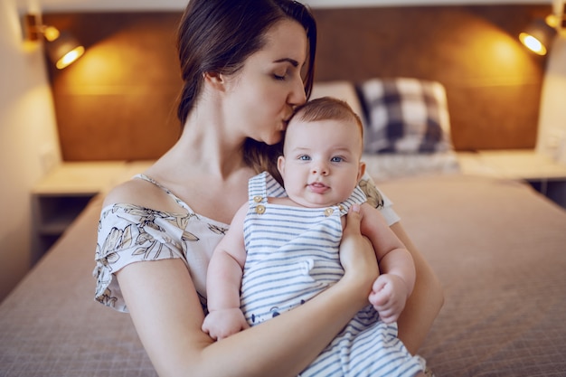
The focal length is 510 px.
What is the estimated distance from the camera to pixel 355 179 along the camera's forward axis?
3.51 ft

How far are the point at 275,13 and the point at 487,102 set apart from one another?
2.26m

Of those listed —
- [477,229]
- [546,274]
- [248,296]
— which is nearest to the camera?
[248,296]

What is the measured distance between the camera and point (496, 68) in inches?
118

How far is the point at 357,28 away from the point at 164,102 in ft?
3.85

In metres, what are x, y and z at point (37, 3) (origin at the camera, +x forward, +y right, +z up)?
(2.67, -1.28, 0.97)

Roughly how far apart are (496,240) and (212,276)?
4.71 feet

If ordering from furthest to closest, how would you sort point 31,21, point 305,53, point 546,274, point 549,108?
point 549,108
point 31,21
point 546,274
point 305,53

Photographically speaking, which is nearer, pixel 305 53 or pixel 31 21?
pixel 305 53

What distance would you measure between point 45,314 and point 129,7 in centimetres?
182

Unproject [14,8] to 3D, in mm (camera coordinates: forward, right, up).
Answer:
(2473, -1295, 869)

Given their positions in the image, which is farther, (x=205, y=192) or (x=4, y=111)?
(x=4, y=111)

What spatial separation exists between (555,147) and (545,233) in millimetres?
1110

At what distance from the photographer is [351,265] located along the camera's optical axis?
0.95 meters

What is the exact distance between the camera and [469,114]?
304 centimetres

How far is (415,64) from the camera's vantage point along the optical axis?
2961 millimetres

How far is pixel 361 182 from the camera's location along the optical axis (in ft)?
4.08

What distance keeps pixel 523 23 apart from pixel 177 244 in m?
2.70

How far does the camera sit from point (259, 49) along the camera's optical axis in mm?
1120

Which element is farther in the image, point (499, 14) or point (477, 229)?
point (499, 14)

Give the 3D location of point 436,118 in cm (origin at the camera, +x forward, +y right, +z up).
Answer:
(274, 82, 37)

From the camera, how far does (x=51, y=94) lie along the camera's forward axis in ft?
9.29

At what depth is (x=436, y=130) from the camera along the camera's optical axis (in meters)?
2.73
